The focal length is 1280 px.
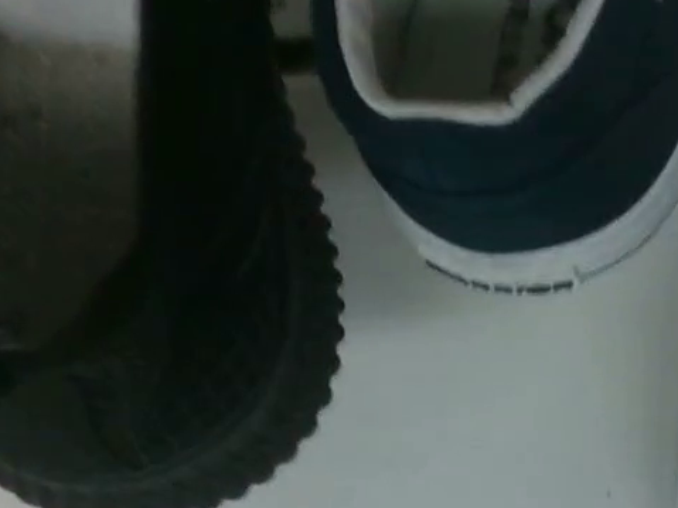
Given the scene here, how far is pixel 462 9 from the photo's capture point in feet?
0.84

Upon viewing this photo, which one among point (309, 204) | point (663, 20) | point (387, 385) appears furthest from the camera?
point (387, 385)

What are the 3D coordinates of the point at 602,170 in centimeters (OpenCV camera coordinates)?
(4.5, -1.5, 22.0)

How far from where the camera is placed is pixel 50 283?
0.26m

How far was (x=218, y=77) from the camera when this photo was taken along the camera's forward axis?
25.0cm

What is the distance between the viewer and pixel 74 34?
0.27 metres

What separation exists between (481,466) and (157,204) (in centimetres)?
15.0

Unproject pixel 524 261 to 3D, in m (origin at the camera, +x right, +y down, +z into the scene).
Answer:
(0.034, 0.001, 0.236)

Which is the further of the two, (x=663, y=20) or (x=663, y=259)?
(x=663, y=259)

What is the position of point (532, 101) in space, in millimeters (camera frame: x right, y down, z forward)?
(30, -24, 201)

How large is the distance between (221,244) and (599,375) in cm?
14.2

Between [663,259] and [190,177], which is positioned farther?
[663,259]

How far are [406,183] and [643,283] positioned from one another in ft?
0.52

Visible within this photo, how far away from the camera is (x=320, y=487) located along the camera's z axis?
1.195 feet

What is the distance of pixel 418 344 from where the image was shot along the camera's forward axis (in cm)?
37.0

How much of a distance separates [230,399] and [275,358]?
1.4 cm

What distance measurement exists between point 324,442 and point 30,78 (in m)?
0.14

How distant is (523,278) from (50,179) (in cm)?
9.7

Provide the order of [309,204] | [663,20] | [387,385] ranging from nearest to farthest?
[663,20] → [309,204] → [387,385]

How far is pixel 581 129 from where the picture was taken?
0.21 m

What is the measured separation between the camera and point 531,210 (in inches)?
8.66

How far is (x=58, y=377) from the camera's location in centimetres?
24.9
